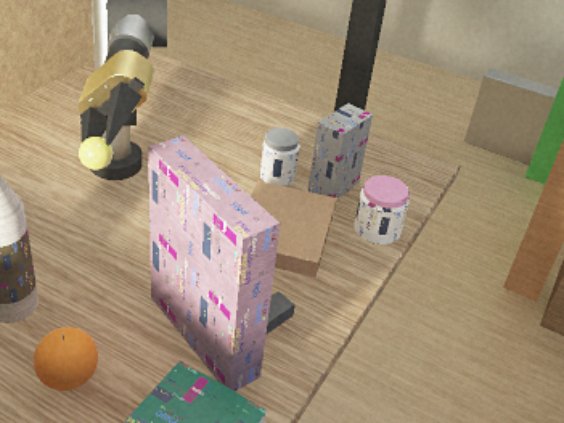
[INFO] the ball at (95,153) range from camera: 0.8 meters.
[INFO] the surface at (346,92) z distance from camera: 2.9 meters.
[INFO] distant one of the surface at (28,311), the box at (298,225): The box at (298,225).
[INFO] closer: the surface at (137,253) or the surface at (545,264): The surface at (137,253).
[INFO] the surface at (357,142) distance from lens: 1.3 meters.
